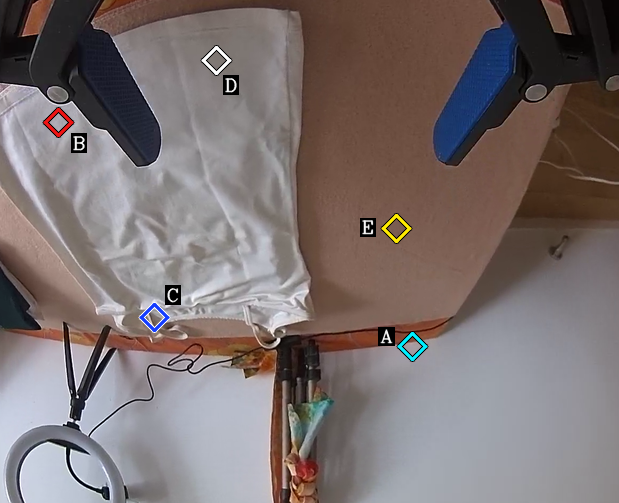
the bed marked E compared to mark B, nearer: Mark B
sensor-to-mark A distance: 621 millimetres
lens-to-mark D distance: 198 millimetres
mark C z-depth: 486 millimetres
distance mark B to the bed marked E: 360 millimetres
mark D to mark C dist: 422 millimetres
